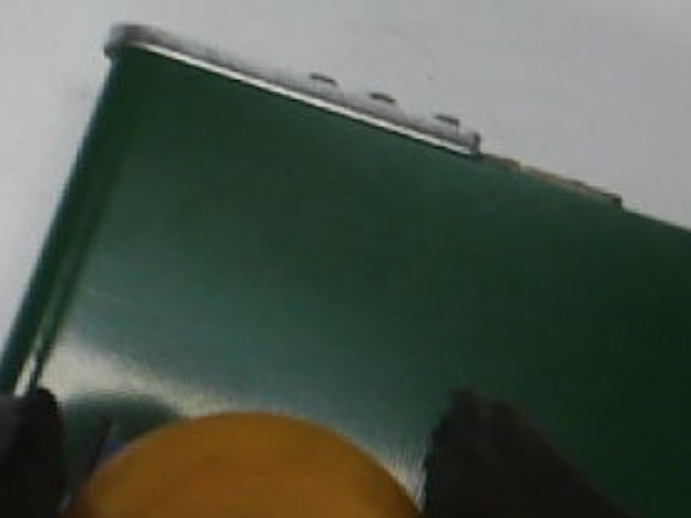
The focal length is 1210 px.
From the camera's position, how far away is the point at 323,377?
0.241 m

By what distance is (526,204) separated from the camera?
25.4cm

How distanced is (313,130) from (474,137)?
0.110 feet

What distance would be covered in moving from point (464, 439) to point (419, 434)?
0.391ft

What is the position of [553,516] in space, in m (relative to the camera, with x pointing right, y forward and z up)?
(0.017, 0.104, -0.021)

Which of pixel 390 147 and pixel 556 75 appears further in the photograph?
pixel 556 75

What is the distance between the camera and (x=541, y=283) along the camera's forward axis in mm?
252

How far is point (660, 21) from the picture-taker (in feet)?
1.123

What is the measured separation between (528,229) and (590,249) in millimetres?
13

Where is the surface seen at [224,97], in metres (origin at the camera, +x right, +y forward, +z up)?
(-0.025, 0.245, 0.033)

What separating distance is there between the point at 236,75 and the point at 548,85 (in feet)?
0.384

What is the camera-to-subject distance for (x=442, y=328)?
0.247 metres

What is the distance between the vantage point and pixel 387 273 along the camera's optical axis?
24.7cm

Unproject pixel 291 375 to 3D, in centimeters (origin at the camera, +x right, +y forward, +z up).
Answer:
(-1.1, 24.0, -2.3)

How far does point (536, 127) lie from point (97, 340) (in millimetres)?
148

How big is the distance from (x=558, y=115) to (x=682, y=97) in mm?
35

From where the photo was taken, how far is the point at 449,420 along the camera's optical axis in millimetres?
134

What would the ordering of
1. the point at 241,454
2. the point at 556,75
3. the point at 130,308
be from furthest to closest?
the point at 556,75
the point at 130,308
the point at 241,454

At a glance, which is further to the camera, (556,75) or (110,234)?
(556,75)

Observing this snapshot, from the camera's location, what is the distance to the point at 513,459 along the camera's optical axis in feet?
0.379

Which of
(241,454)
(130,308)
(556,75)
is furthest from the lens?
(556,75)

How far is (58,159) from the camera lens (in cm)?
30.6

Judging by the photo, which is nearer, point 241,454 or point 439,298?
point 241,454
